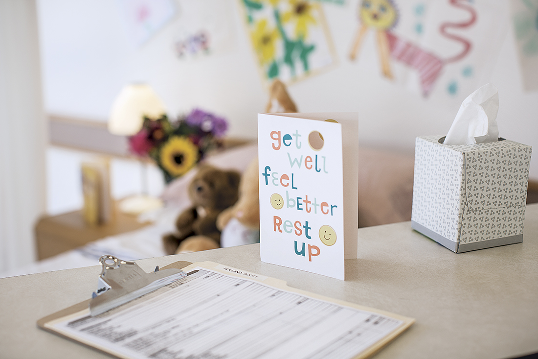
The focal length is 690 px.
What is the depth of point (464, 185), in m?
0.795
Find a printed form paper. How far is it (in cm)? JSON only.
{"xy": [230, 324], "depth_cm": 67.5}
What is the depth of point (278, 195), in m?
0.793
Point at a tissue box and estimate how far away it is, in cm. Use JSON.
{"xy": [470, 193], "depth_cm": 80.2}
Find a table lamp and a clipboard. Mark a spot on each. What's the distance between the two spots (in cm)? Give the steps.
Table lamp: pixel (130, 125), depth ≈ 221.2 cm
Clipboard: pixel (247, 283), depth ≈ 75.4 cm
Difference across the image ≈ 50.6 cm
Depth difference = 221.2 - 75.4 = 145.8 cm
Distance = √(difference across the image² + depth difference²) = √(50.6² + 145.8²) = 154.3 cm
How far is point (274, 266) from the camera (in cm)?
80.2
